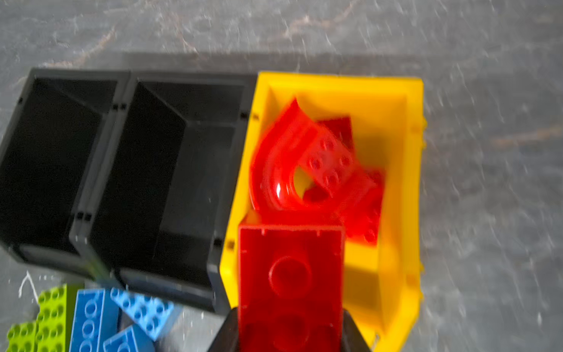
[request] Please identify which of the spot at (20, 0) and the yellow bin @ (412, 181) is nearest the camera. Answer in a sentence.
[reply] Checking the spot at (20, 0) against the yellow bin @ (412, 181), the one with less depth is the yellow bin @ (412, 181).
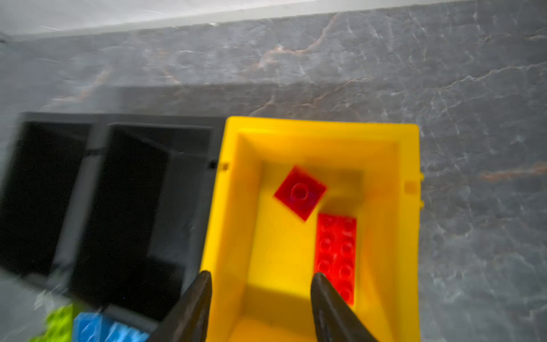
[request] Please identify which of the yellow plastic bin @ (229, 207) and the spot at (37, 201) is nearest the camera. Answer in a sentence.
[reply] Checking the yellow plastic bin @ (229, 207) against the spot at (37, 201), the one with less depth is the yellow plastic bin @ (229, 207).
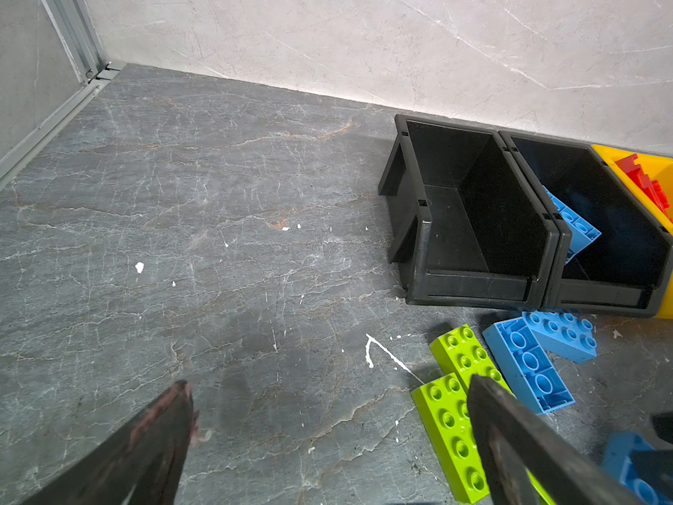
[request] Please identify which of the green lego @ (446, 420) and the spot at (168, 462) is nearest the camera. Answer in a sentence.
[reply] Checking the green lego @ (446, 420) against the spot at (168, 462), the one with less depth is the spot at (168, 462).
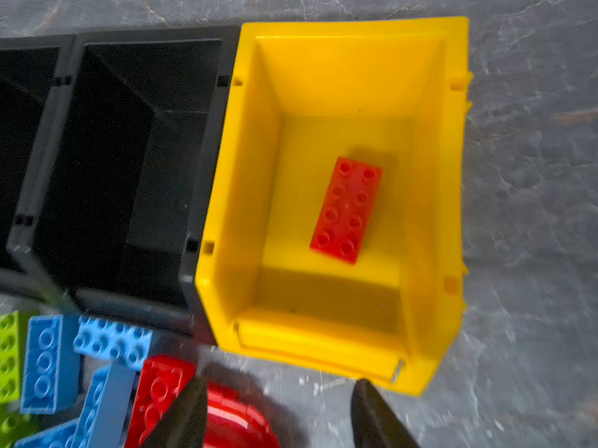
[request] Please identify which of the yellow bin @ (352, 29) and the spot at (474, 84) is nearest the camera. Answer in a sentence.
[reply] Checking the yellow bin @ (352, 29) against the spot at (474, 84), the one with less depth is the yellow bin @ (352, 29).
